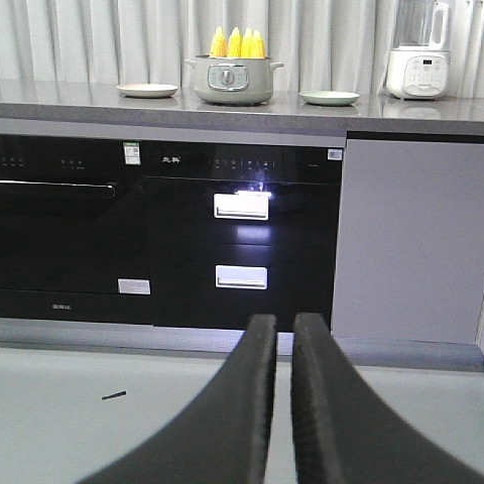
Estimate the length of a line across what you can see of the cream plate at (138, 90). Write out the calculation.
True size ≈ 17.4 cm
Opposite edges: (119, 90), (175, 90)
Size in the image = 175 - 119 = 56 px
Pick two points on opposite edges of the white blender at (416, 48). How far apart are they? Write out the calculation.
True size ≈ 18.6 cm
Opposite edges: (392, 48), (448, 50)
Size in the image = √((448 - 392)² + (50 - 48)²) = 56 px
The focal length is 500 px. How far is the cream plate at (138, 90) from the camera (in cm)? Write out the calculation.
Depth = focal length · true size / size in the image = 500 · 17.4 / 56 = 155.4 cm
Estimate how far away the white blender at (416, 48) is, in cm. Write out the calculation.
Depth = focal length · true size / size in the image = 500 · 18.6 / 56 = 166.1 cm
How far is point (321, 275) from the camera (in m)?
1.575
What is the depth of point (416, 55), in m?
1.685
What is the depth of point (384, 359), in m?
1.687
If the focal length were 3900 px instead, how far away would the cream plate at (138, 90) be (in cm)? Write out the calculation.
Depth = focal length · true size / size in the image = 3900 · 17.4 / 56 = 1211.8 cm
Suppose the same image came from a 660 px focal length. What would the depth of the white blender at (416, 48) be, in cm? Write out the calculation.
Depth = focal length · true size / size in the image = 660 · 18.6 / 56 = 219.2 cm
